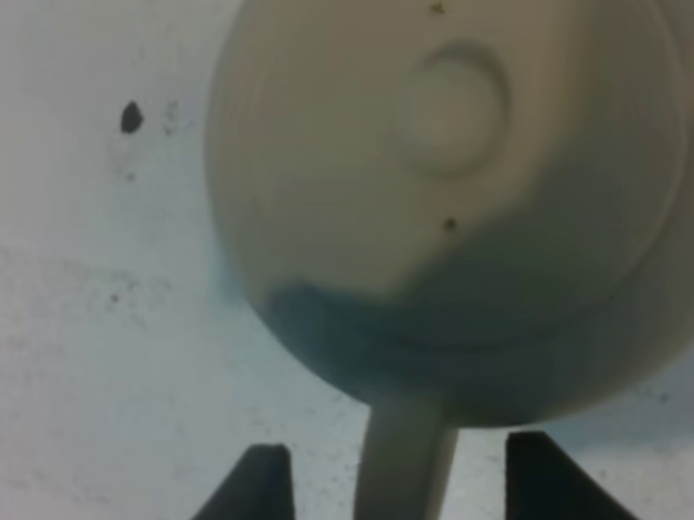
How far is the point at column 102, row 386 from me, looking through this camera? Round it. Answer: 20 cm.
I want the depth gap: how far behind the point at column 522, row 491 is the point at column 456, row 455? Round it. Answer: 8 cm.
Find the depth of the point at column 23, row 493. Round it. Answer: 20 cm.
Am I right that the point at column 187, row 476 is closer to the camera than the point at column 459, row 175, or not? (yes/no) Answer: No.
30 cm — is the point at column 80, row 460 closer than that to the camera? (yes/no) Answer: Yes.
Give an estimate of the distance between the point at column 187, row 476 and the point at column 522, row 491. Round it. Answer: 11 cm.
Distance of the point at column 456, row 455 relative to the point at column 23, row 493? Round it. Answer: 11 cm.
